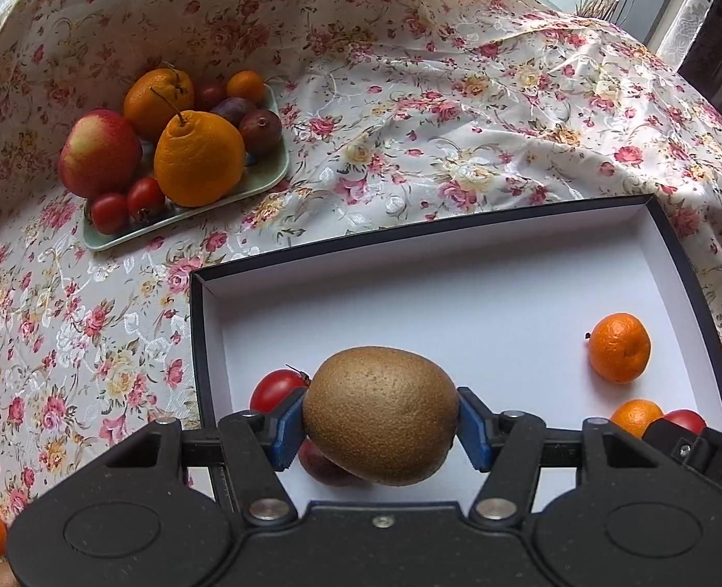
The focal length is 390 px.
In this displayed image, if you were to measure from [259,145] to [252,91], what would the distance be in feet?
0.243

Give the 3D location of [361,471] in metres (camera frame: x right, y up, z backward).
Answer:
(0.000, -0.058, -0.117)

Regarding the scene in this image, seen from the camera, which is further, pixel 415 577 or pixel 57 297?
pixel 57 297

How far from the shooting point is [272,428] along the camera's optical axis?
10.2 cm

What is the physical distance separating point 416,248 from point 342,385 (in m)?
0.125

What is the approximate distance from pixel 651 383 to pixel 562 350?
7.8 centimetres

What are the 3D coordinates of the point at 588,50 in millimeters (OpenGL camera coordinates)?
(237, 265, -298)

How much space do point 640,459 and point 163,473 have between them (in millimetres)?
107

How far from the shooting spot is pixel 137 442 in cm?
7.9

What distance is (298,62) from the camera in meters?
0.315

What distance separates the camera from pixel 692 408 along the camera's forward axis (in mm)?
195

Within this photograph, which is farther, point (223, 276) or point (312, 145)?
point (312, 145)

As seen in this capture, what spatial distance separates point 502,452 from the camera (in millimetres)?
78

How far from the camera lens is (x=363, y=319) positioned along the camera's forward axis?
227 millimetres

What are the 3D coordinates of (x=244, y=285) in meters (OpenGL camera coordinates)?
(-0.069, 0.005, -0.221)

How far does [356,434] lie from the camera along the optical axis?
0.114 metres

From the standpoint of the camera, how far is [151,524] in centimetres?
5.0

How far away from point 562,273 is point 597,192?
8.9cm

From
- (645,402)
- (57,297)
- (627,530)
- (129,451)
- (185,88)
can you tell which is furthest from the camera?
(185,88)

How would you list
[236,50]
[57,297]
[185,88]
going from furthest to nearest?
[236,50], [185,88], [57,297]

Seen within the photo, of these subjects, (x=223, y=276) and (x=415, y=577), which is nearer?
(x=415, y=577)

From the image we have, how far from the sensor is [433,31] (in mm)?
331

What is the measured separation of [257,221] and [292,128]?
98 mm
